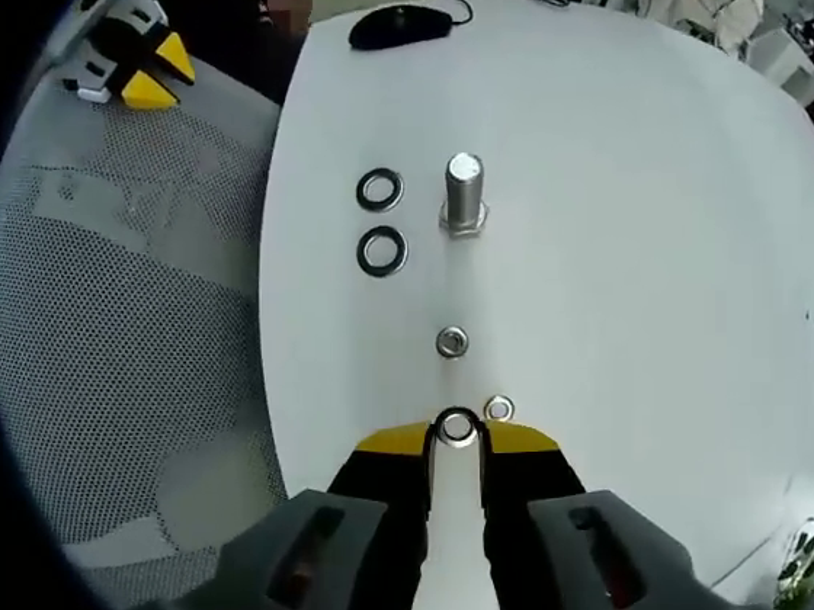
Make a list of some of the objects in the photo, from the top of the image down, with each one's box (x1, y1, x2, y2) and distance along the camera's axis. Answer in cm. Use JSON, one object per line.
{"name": "silver metal bolt", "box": [440, 152, 488, 238], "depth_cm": 17.5}
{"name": "silver metal bolt", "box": [436, 325, 468, 359], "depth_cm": 19.0}

